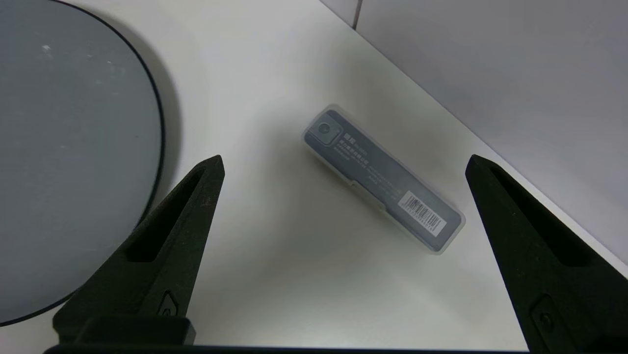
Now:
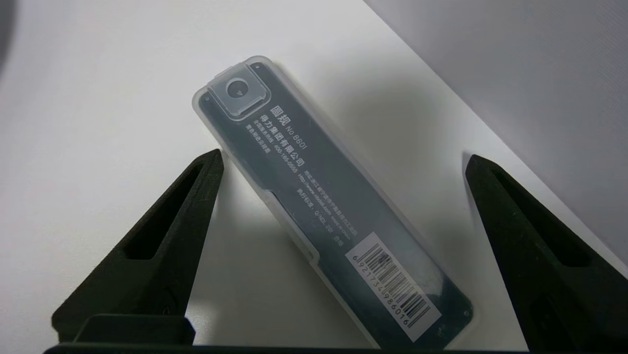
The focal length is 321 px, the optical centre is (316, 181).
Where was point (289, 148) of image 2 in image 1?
[359, 156]
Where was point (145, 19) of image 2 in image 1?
[245, 85]
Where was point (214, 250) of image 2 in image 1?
[323, 214]
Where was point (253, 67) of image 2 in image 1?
[328, 113]
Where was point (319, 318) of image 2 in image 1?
[384, 238]
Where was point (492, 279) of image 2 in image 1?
[470, 203]
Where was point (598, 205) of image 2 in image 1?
[521, 155]
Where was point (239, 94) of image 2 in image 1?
[326, 131]
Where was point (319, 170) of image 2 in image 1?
[376, 165]
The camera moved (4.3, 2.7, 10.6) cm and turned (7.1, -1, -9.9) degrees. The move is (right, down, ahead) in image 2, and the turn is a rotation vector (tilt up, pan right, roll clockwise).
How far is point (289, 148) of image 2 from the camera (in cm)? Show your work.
Match in image 1: (359, 156)
Lens distortion: small
Corrected for the turn = (359, 156) rotated by (-7.1, 1, 9.9) degrees = (365, 204)
Parallax in x = 365 - 289 = 76 px
Pixels from centre = 365 - 316 = 49 px
Depth = (focal length * move right - pixels from centre * move ahead) / parallax = (321 * 4.3 - 49 * 10.6) / 76 = (1380.3 - 519.4) / 76 = 860.9 / 76 = 11.3 cm
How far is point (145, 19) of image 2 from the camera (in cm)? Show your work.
Match in image 1: (245, 85)
Lens distortion: small
Corrected for the turn = (245, 85) rotated by (-7.1, 1, 9.9) degrees = (266, 117)
Parallax in x = 266 - 145 = 121 px
Pixels from centre = 266 - 316 = -50 px
Depth = (focal length * move right - pixels from centre * move ahead) / parallax = (321 * 4.3 - (-50) * 10.6) / 121 = (1380.3 - (-530)) / 121 = 1910.3 / 121 = 15.8 cm
